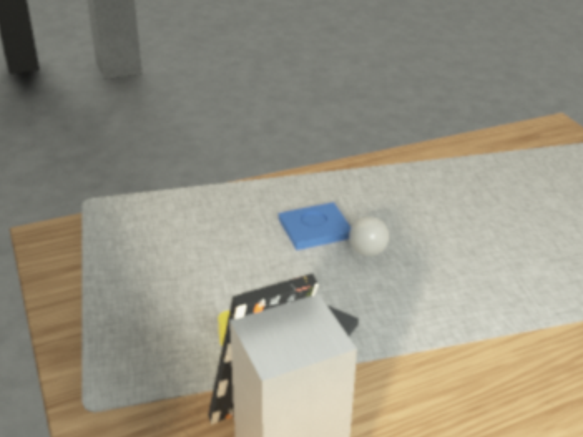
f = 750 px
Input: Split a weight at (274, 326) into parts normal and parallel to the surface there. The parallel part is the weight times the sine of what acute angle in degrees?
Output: 0
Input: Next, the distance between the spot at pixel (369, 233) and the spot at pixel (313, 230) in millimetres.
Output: 76
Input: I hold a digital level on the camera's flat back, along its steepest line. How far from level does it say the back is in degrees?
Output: 54
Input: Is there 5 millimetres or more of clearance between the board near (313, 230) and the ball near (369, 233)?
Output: Yes.
